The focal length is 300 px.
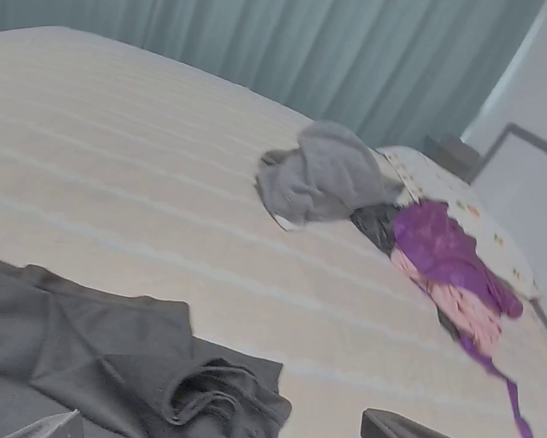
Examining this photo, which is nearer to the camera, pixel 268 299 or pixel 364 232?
pixel 268 299

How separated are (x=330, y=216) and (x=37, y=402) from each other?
18.04 inches

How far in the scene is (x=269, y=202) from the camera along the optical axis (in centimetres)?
42.0

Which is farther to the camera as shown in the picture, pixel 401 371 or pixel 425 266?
pixel 425 266

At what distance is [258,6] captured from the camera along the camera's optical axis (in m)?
1.327

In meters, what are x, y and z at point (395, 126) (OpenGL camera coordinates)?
(0.658, 0.502, -1.610)

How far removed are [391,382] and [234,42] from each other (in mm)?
1565

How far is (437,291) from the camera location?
46.4 cm

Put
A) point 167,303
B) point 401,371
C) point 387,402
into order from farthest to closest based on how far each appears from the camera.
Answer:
point 401,371 > point 387,402 > point 167,303

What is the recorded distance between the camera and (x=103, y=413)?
0.126 meters

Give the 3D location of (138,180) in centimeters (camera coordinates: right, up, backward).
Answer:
(-16.1, 5.1, -34.7)

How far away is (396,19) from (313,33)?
0.404 m

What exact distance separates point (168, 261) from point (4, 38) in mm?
1070

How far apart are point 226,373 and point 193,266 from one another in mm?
119

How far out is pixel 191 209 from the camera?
1.140ft

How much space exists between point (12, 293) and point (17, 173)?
18.8 centimetres

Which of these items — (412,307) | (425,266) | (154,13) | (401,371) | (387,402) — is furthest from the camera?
(154,13)

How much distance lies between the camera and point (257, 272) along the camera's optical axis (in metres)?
0.312

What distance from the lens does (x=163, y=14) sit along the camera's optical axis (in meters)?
1.335

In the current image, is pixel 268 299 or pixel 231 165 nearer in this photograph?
pixel 268 299

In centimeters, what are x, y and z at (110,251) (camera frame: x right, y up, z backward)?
(-14.1, -2.6, -24.0)

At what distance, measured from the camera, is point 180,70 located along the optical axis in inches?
40.73

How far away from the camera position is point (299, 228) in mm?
428
